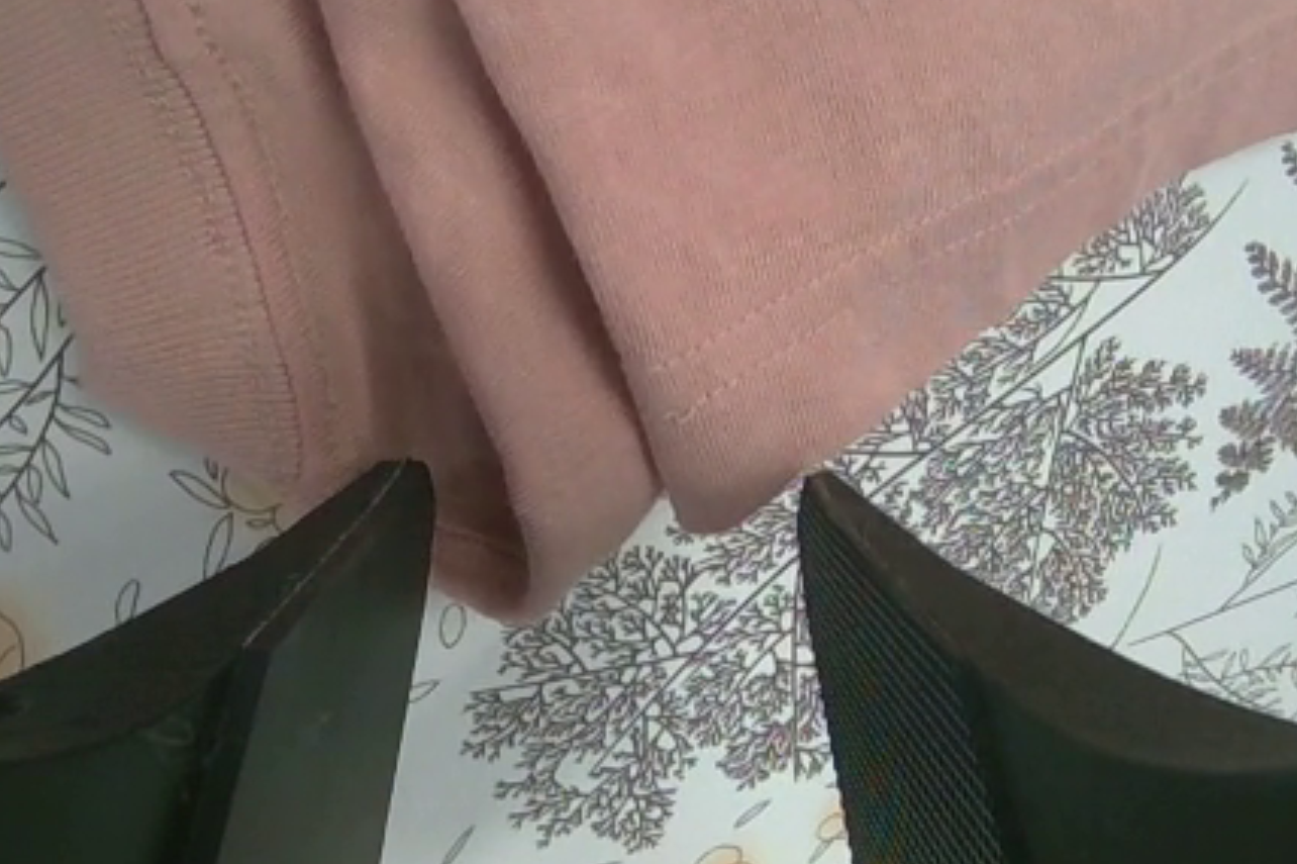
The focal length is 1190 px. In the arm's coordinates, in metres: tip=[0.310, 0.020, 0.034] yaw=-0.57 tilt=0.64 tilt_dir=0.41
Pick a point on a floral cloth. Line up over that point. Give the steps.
Floral cloth: at (1283, 444)
Spot straight below the gripper: (604, 494)
Offset right in the picture ~ 0.153 m
Offset up in the picture ~ -0.029 m (measured in the arm's xy plane; from this camera angle, the point appears above the landing spot)
Picture right, in the arm's axes = (cos(yaw), sin(yaw)) = (cos(-0.57), sin(-0.57)) = (0.842, -0.540)
Picture up, in the arm's axes = (-sin(yaw), cos(yaw)) = (0.540, 0.842)
Move = offset right * picture right + offset up * picture up = 0.153 * (0.842, -0.540) + (-0.029) * (0.540, 0.842) = (0.113, -0.107) m
Target = tip + move = (0.310, 0.020) + (0.113, -0.107) = (0.423, -0.087) m
Length of the move = sqrt(0.113**2 + (-0.107)**2) = 0.156 m
Lined up to begin with (within 0.02 m)? 0.156 >= 0.02, so no
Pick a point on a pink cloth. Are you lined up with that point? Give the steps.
Pink cloth: at (534, 53)
Spot straight below the gripper: (604, 494)
Offset right in the picture ~ -0.010 m
Offset up in the picture ~ 0.055 m
Picture right, in the arm's axes = (cos(yaw), sin(yaw)) = (cos(-0.57), sin(-0.57)) = (0.842, -0.540)
Picture up, in the arm's axes = (-sin(yaw), cos(yaw)) = (0.540, 0.842)
Move = offset right * picture right + offset up * picture up = -0.010 * (0.842, -0.540) + 0.055 * (0.540, 0.842) = (0.021, 0.052) m
Target = tip + move = (0.310, 0.020) + (0.021, 0.052) = (0.331, 0.072) m
Length of the move = sqrt(0.021**2 + 0.052**2) = 0.056 m
Lined up (within 0.02 m)? 0.056 >= 0.02, so no
